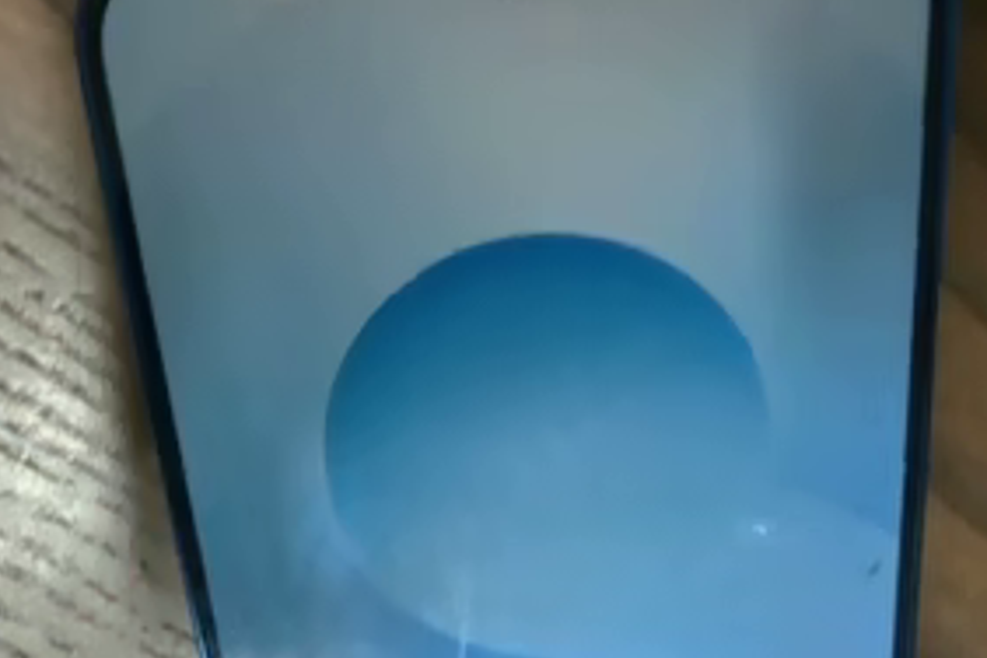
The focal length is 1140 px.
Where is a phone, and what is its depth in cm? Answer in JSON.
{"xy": [523, 145], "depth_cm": 10.4}
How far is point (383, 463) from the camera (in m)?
0.113
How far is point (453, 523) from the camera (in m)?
0.116
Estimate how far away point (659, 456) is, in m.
0.115
